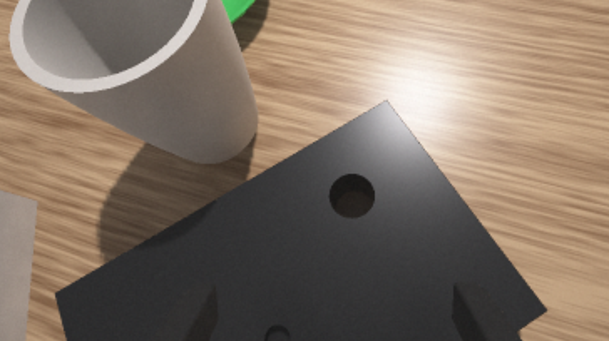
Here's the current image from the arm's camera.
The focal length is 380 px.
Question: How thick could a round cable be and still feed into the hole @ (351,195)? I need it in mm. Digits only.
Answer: 20

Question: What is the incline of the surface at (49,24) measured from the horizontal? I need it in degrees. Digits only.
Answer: 88

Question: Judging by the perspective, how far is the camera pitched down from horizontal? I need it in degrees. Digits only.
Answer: 69

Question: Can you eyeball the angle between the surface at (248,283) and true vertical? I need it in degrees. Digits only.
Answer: 90

